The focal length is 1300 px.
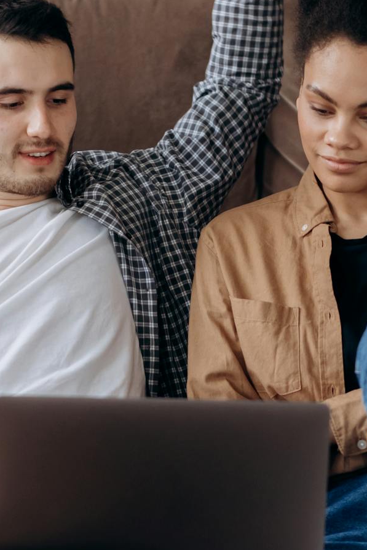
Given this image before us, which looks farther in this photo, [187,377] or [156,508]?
[187,377]

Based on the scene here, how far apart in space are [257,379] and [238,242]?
184 millimetres

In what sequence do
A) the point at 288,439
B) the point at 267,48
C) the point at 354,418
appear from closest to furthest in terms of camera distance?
the point at 288,439
the point at 354,418
the point at 267,48

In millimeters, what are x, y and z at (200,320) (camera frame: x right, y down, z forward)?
(22, 57, 1625)

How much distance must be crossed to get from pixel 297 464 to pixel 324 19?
606 millimetres

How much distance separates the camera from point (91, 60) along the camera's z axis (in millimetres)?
2241

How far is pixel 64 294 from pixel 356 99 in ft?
1.43

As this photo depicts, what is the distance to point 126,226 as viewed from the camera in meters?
1.71

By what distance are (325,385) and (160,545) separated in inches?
13.3

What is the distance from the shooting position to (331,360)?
1574 millimetres

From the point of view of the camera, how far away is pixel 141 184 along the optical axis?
1.79m

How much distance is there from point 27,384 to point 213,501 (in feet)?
1.19

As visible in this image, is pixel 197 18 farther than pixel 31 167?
Yes

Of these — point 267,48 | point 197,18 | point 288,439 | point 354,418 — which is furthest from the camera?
point 197,18

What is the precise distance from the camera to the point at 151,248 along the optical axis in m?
1.76

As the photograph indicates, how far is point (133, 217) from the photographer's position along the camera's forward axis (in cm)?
174

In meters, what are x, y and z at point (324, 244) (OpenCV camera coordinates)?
(0.18, -0.04, 1.62)

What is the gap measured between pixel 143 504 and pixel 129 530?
0.12 feet

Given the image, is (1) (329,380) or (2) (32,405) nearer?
(2) (32,405)

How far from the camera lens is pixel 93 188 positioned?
1.73 meters

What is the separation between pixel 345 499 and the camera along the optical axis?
5.03 feet

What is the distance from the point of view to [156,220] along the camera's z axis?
1.78 m

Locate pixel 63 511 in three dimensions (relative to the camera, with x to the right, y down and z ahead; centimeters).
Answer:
(-12, 24, 133)
